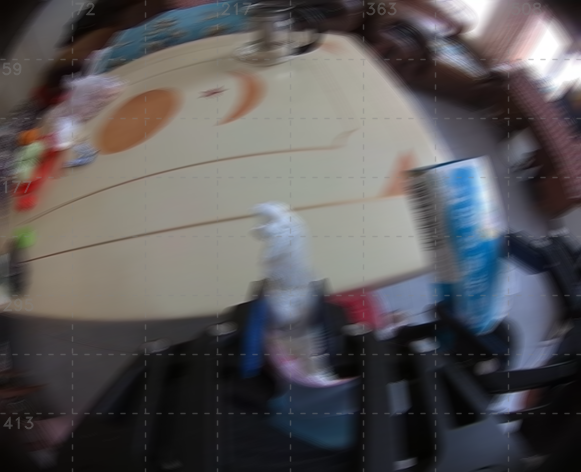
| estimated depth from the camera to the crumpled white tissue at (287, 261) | 10.7cm |
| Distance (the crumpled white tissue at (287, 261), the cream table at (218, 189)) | 23.1cm |
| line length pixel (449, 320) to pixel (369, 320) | 45.2cm |
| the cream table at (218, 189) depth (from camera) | 30.1cm |
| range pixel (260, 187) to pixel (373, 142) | 21.8cm |
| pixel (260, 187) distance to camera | 30.7cm |
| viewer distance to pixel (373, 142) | 35.7cm |
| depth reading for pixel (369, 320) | 49.7cm |
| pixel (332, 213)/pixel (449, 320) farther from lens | pixel (332, 213) |
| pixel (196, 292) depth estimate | 25.4cm |
